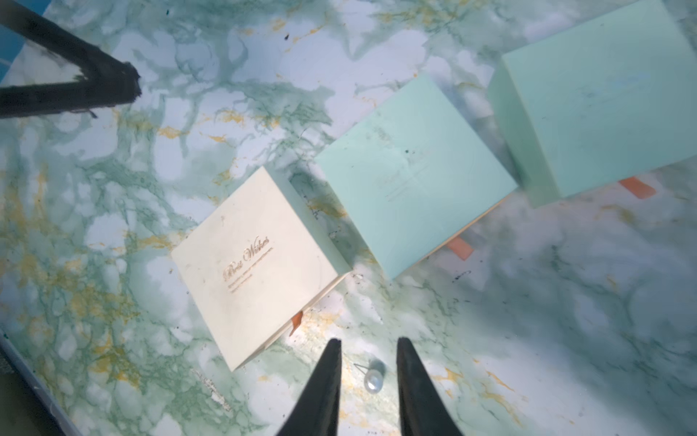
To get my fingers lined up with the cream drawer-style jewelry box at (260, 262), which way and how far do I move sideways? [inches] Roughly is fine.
To be in line with the cream drawer-style jewelry box at (260, 262), the fingertips should slide 3 inches to the left.
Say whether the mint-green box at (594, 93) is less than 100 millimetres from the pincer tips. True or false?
False.
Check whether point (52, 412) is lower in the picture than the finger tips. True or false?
True.
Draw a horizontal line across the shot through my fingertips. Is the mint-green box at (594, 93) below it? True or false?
False.
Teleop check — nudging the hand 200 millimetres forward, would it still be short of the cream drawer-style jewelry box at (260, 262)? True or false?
False.
